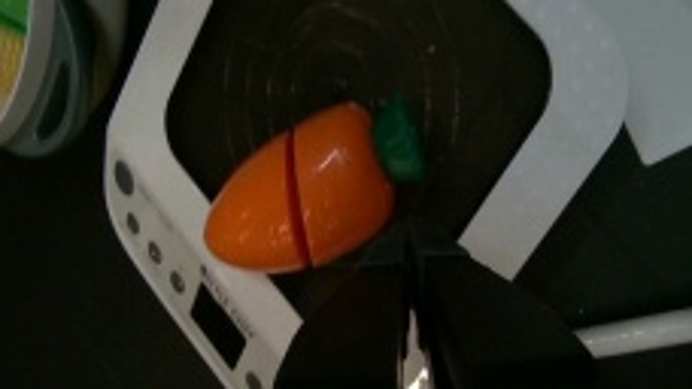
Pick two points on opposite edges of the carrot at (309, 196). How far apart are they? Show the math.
Actual size ≈ 8.0 cm
Edges: (214, 251), (409, 139)
Size in the image = √((409 - 214)² + (251 - 139)²) = 225 px
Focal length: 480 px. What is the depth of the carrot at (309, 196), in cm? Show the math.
Distance = focal length · actual size / size in the image = 480 · 8.0 / 225 = 17.1 cm
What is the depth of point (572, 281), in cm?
18.0
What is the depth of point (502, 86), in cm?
15.7
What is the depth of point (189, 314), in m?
0.213
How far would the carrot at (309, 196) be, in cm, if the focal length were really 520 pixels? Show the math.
Distance = focal length · actual size / size in the image = 520 · 8.0 / 225 = 18.5 cm
